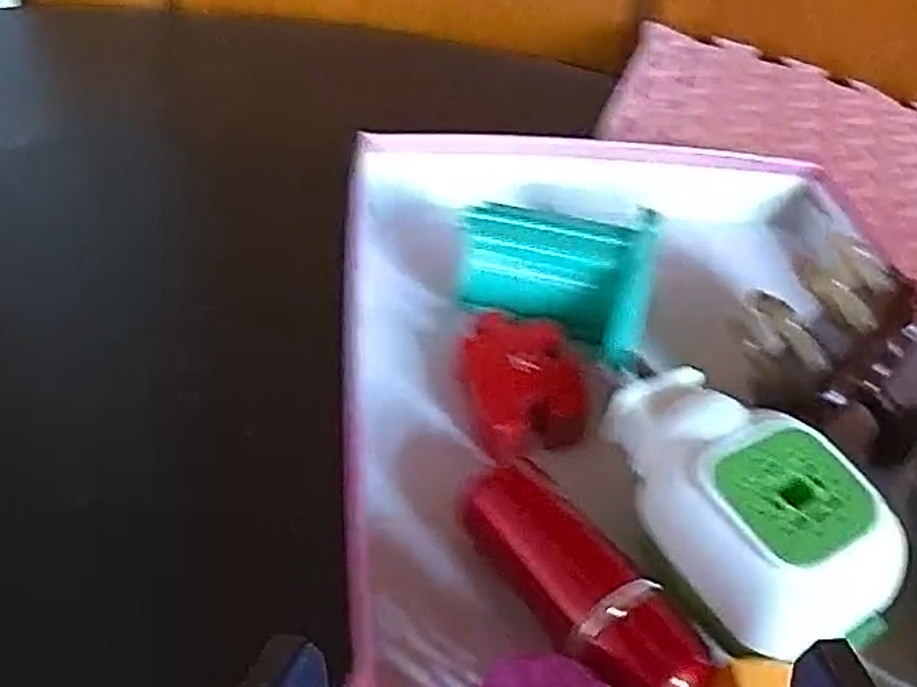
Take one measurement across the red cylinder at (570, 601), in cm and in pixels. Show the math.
Physical size ≈ 2.4 cm
Opposite edges: (543, 629), (620, 552)
Apparent size = √((620 - 543)² + (629 - 552)²) = 109 px
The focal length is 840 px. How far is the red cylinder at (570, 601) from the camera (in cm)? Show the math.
Depth = focal length × physical size / apparent size = 840 × 2.4 / 109 = 18.5 cm
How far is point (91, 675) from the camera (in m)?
0.197
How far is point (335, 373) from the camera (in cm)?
28.6
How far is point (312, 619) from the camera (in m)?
0.217
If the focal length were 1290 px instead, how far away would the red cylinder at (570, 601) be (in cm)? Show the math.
Depth = focal length × physical size / apparent size = 1290 × 2.4 / 109 = 28.4 cm
